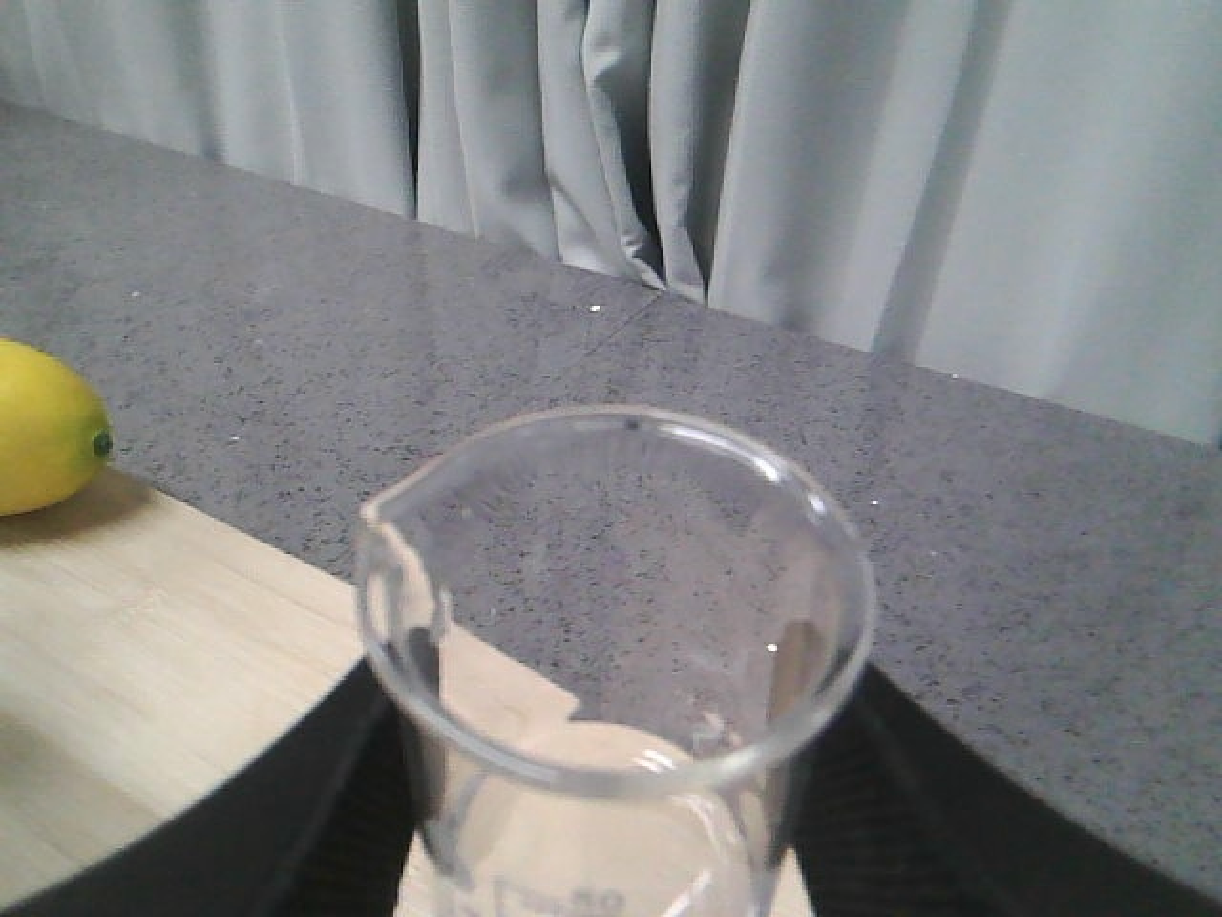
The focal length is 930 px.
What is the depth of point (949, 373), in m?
0.560
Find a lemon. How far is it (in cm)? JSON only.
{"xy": [52, 419], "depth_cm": 32.0}
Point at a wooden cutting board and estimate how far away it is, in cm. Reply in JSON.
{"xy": [167, 640], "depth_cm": 30.5}
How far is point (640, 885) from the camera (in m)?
0.094
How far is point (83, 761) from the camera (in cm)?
26.7
